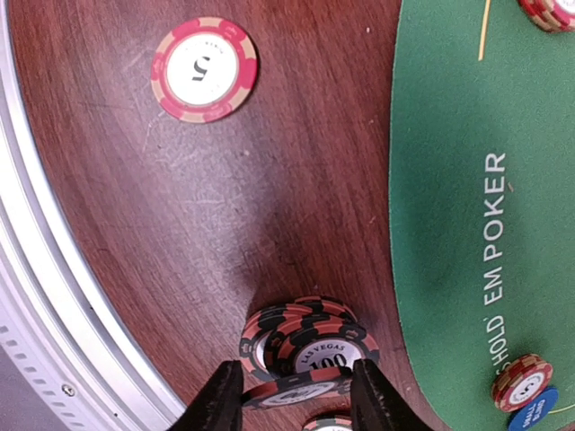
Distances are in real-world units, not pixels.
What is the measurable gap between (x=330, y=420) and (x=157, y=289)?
0.369ft

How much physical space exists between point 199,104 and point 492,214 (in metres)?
0.124

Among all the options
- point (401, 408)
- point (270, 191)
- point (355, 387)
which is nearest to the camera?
point (401, 408)

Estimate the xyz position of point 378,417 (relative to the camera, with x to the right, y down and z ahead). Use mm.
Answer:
(22, 51, 63)

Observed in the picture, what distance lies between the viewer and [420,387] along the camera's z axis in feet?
0.437

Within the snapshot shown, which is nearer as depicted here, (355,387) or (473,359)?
(355,387)

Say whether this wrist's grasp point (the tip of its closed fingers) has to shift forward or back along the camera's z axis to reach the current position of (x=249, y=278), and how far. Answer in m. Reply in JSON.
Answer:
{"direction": "forward", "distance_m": 0.027}

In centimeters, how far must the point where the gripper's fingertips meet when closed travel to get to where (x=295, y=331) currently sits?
1.6

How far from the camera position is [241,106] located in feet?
0.336

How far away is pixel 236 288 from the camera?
12.0 cm

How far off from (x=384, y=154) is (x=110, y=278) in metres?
0.127

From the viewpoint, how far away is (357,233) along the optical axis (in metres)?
0.114

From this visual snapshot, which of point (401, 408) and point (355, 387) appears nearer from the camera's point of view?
point (401, 408)

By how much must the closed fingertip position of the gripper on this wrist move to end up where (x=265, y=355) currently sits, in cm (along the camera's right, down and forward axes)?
(-1.1, -0.2, 1.2)

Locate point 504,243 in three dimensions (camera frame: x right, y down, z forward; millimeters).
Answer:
(95, 14, 113)

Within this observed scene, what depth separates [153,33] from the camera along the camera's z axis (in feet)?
0.308

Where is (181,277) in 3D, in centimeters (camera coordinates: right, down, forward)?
(-4.6, 2.6, 11.9)

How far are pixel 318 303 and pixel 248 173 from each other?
0.056m

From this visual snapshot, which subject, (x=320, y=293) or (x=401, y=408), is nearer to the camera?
(x=401, y=408)

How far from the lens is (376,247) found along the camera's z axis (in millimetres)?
115

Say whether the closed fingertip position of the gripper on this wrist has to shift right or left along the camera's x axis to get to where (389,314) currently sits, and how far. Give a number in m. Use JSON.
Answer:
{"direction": "right", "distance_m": 0.041}

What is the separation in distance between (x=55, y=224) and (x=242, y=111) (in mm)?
102

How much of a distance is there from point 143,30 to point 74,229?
0.297ft

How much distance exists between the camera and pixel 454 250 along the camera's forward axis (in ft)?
0.373

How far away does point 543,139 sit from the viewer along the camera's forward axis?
10.1 cm

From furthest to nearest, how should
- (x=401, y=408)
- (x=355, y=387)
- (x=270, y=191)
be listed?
(x=270, y=191), (x=355, y=387), (x=401, y=408)

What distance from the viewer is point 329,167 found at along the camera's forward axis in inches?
4.24
